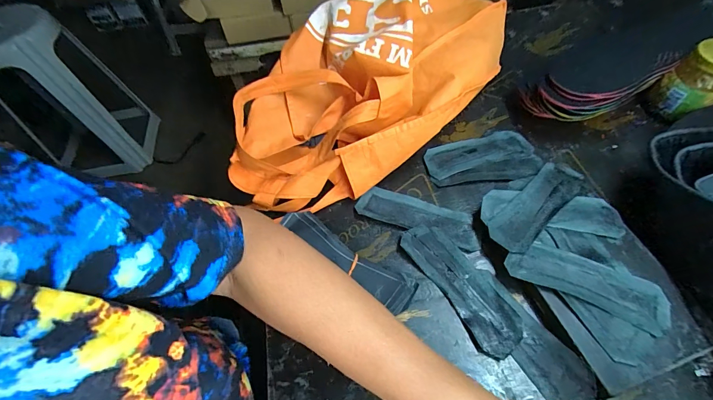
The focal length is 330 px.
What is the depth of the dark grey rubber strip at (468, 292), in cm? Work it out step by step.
Endpoints: (414, 227), (511, 354)
Actual size ≈ 17.1 cm
Size in pixels = √((511 − 414)² + (354 − 227)²) = 160 px
Distance = focal length × actual size / size in pixels = 330 × 17.1 / 160 = 35.3 cm
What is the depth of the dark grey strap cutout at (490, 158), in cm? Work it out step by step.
Endpoints: (428, 173), (534, 148)
Actual size ≈ 14.6 cm
Size in pixels = √((534 − 428)² + (173 − 148)²) = 109 px
Distance = focal length × actual size / size in pixels = 330 × 14.6 / 109 = 44.2 cm
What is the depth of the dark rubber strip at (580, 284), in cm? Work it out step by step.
Endpoints: (507, 254), (670, 322)
Actual size ≈ 17.5 cm
Size in pixels = √((670 − 507)² + (322 − 254)²) = 177 px
Distance = focal length × actual size / size in pixels = 330 × 17.5 / 177 = 32.6 cm
